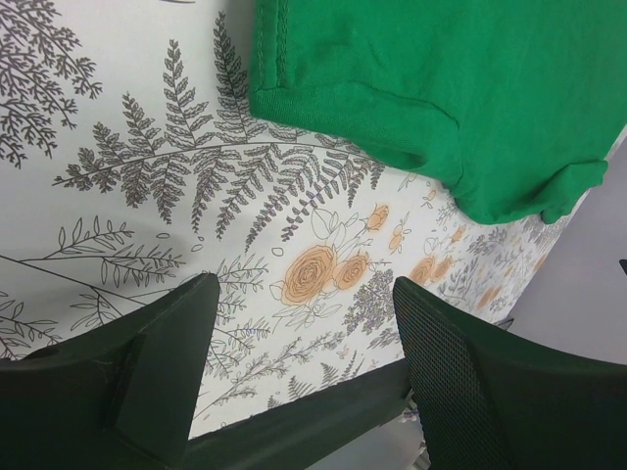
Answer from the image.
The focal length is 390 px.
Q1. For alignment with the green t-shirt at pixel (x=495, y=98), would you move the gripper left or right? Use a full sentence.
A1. Compared with the jaws, the green t-shirt at pixel (x=495, y=98) is off to the right.

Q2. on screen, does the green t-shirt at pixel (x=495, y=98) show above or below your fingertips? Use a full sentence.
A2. The green t-shirt at pixel (x=495, y=98) appears above the fingertips in the image.

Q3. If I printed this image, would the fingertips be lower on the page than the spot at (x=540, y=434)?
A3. No.

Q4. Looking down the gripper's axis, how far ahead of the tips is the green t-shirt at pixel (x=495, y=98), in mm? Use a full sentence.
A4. Along the gripper's pointing direction, the green t-shirt at pixel (x=495, y=98) lies ahead of the fingertips by 129 mm.

